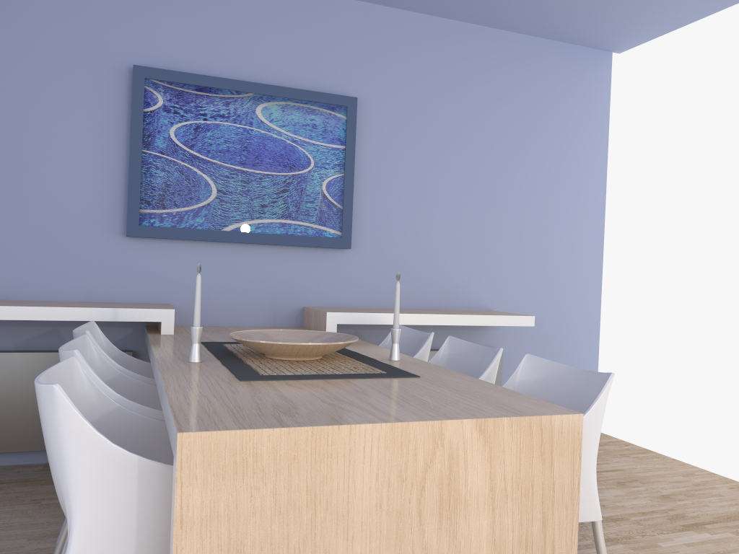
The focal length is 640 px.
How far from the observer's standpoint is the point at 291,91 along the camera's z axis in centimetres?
366

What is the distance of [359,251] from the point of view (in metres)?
3.90

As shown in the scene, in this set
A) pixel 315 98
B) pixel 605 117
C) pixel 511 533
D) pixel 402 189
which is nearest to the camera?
pixel 511 533

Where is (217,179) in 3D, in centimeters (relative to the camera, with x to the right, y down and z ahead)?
(-84, -53, 352)

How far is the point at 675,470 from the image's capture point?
3659 millimetres

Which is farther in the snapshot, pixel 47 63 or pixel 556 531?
pixel 47 63

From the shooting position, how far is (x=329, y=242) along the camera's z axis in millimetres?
3758

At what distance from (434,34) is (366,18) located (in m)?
0.46

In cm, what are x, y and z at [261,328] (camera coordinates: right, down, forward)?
(-60, 29, 358)

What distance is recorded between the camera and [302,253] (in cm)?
378

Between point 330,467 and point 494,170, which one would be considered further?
point 494,170

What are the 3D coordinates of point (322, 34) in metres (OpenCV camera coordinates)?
(-0.28, -1.43, 3.79)

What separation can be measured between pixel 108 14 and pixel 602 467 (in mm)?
3684

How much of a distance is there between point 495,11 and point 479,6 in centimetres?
13

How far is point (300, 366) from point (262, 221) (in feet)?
5.12

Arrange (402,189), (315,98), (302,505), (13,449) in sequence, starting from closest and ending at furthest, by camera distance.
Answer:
(302,505)
(13,449)
(315,98)
(402,189)

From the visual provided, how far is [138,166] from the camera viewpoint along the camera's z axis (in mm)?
3377

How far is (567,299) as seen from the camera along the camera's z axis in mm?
4457

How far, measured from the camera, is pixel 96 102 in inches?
132

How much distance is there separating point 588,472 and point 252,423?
103 cm

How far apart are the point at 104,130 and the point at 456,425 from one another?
271cm

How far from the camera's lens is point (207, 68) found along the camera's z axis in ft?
11.7

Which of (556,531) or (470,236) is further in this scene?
(470,236)
